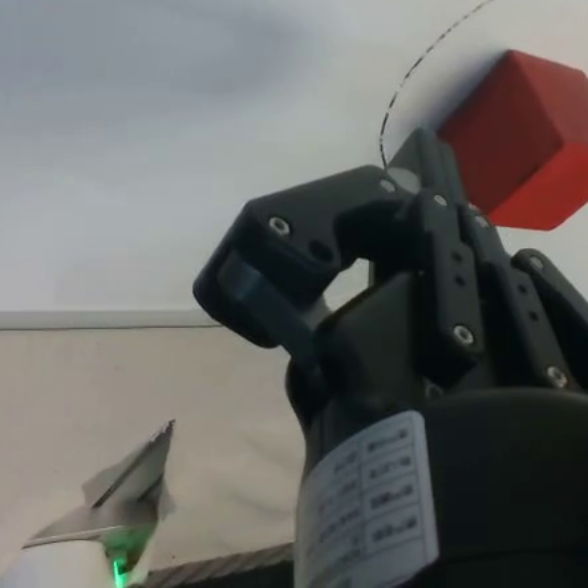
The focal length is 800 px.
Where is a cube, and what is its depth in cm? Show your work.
Pixel: (538, 145)
Edge pixels: (480, 79), (583, 205)
Apparent size = √((583 − 480)² + (205 − 79)²) = 163 px
Real size ≈ 6.8 cm
Depth = focal length × real size ÷ apparent size = 800 × 6.8 ÷ 163 = 33.4 cm
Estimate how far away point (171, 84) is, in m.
0.293
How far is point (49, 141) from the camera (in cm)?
29.8
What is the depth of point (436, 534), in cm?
10.1
